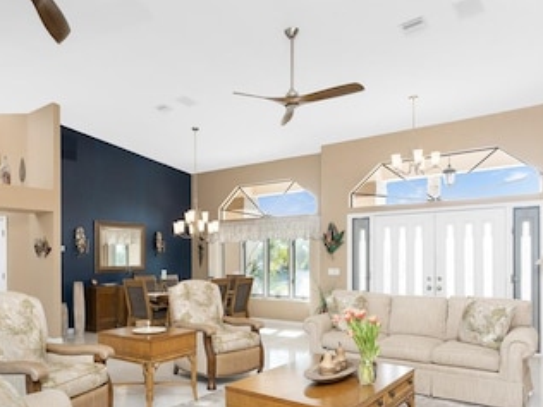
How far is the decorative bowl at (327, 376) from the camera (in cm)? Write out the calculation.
Edges: (304, 377), (357, 369)
Actual span: about 33.5 cm
Span in the image = sqrt((357 - 304)^2 + (377 - 369)^2) = 54 px
Focal length: about 490 px
Distance from the camera = focal length * actual span / span in the image = 490 * 33.5 / 54 = 304.0 cm
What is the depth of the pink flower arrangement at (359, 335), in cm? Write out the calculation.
Edges: (345, 308), (377, 356)
Actual span: about 36.9 cm
Span in the image = sqrt((377 - 345)^2 + (356 - 308)^2) = 58 px
Distance from the camera = focal length * actual span / span in the image = 490 * 36.9 / 58 = 311.7 cm
